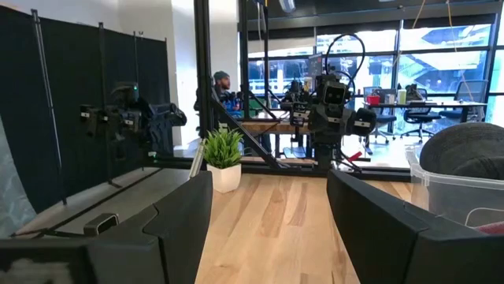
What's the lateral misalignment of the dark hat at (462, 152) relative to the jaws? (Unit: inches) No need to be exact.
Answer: Roughly 13 in right.
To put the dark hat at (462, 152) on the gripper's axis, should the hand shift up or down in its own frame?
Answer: The gripper should go down.
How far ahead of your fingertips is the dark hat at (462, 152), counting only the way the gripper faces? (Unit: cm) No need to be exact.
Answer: Close to 27 cm.
